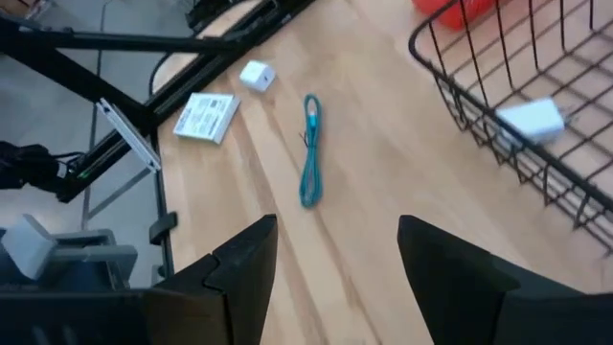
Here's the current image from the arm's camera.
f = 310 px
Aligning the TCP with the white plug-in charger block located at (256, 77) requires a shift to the left.
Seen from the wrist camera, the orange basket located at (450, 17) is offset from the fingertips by fifteen centimetres to the right.
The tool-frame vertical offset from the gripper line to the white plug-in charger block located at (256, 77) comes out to three centimetres up.
